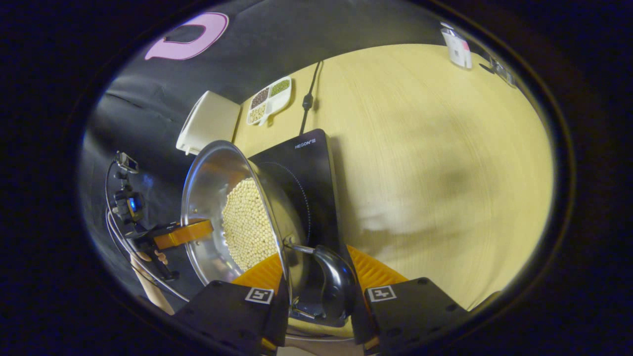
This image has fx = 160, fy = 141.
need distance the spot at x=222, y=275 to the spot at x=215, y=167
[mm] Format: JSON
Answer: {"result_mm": 230}
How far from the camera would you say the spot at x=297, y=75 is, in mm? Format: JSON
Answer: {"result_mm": 365}
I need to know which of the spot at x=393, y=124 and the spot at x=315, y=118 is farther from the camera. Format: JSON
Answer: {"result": "spot at x=315, y=118"}
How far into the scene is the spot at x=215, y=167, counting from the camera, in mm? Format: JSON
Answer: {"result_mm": 221}
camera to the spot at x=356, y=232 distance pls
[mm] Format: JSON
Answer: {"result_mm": 215}
